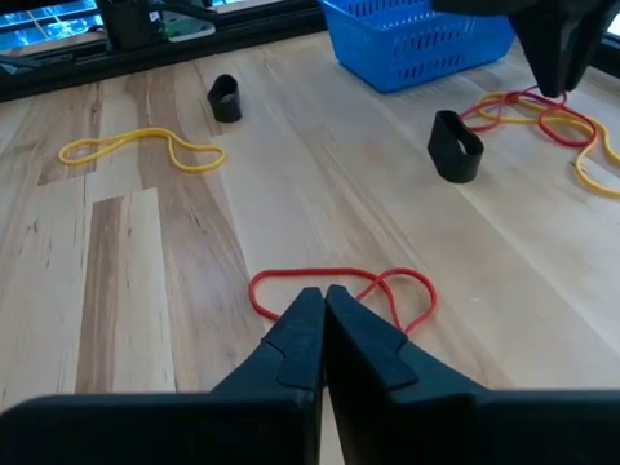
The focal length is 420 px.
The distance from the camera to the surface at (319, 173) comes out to 28.0 cm.
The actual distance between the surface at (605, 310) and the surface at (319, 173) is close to 16.9 cm.
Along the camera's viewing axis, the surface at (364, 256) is 22.4 cm out.
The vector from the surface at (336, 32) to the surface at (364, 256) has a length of 24.3 cm.
